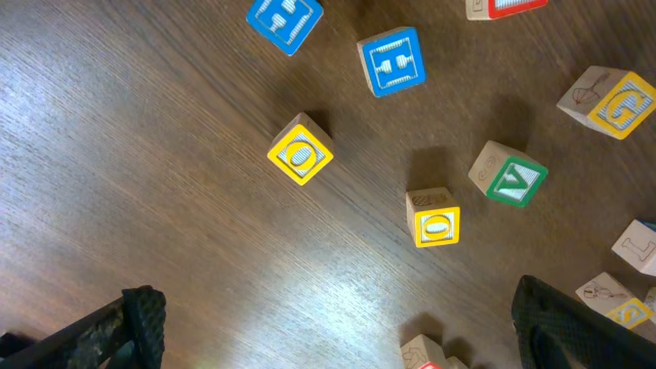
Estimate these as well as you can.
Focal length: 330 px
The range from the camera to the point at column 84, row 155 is 23.8 centimetres.
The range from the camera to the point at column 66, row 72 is 21.3 centimetres.
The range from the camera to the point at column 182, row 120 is 22.7 centimetres.
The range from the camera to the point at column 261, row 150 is 23.7 centimetres.
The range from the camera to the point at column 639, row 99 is 18.8 centimetres.
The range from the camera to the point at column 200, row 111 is 22.5 centimetres.
